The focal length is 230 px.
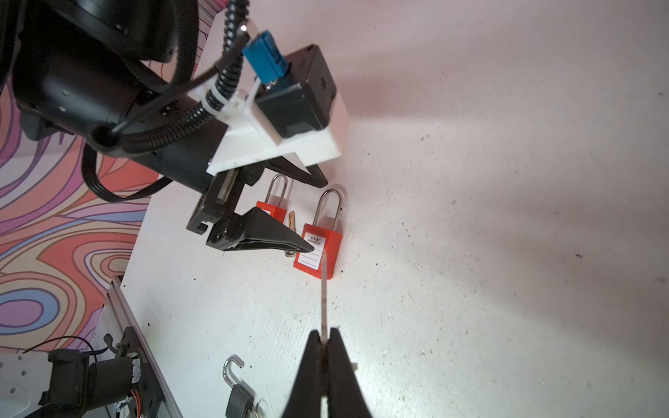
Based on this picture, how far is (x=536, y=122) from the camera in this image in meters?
0.17

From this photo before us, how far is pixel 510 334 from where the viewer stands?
15.2cm

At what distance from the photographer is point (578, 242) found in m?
0.14

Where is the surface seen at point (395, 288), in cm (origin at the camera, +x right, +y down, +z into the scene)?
(6.4, 6.4, 20.1)

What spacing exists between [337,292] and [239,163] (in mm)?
152

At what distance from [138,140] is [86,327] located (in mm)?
762

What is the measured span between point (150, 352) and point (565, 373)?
55.2 cm

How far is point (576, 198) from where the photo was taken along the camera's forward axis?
0.491 ft

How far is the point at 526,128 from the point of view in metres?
0.17

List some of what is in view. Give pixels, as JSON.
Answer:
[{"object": "thin metal key", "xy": [324, 289]}]

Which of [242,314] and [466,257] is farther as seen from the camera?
[242,314]

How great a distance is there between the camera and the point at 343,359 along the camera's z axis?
0.246 ft

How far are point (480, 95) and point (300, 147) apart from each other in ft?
0.56

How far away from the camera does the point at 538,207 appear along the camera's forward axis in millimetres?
159

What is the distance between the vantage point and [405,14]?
262 millimetres

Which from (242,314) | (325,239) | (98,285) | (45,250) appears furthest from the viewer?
(98,285)

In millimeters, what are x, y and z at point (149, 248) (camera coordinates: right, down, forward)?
(-385, 85, 527)

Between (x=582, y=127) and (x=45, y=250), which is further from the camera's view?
(x=45, y=250)
